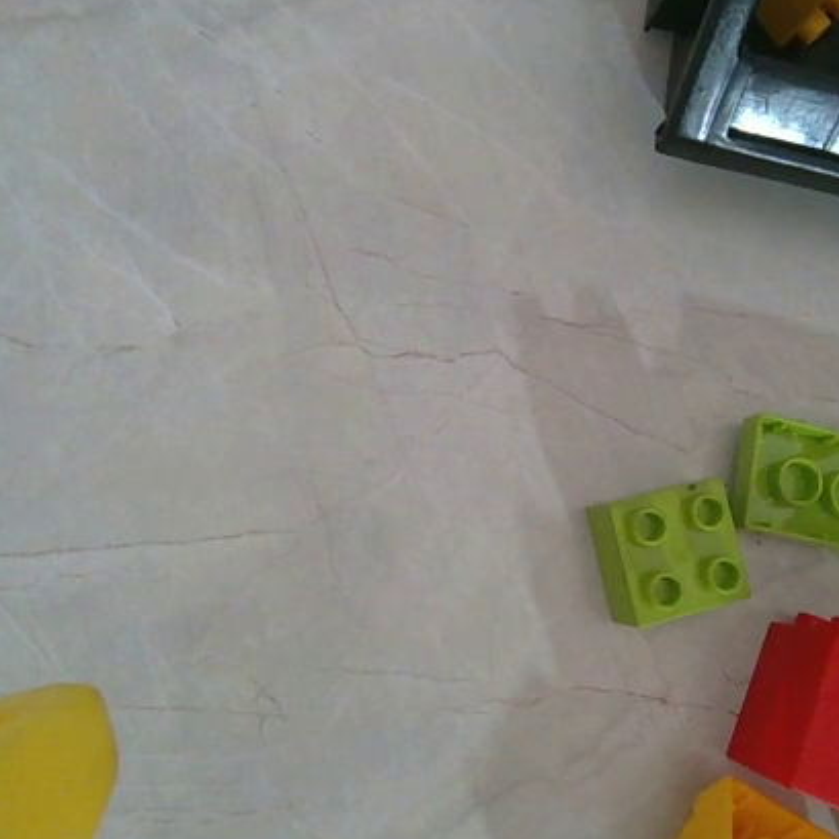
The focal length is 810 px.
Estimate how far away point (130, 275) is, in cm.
20.2
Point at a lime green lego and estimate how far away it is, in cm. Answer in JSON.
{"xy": [667, 542], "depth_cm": 20.1}
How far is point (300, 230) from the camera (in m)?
0.213
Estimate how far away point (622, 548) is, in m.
0.199
